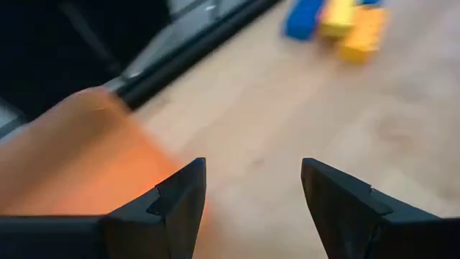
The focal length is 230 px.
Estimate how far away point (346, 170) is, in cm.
19.2
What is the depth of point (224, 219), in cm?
18.1
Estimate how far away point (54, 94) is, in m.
1.196
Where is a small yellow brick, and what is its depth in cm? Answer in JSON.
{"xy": [336, 25], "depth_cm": 22.2}
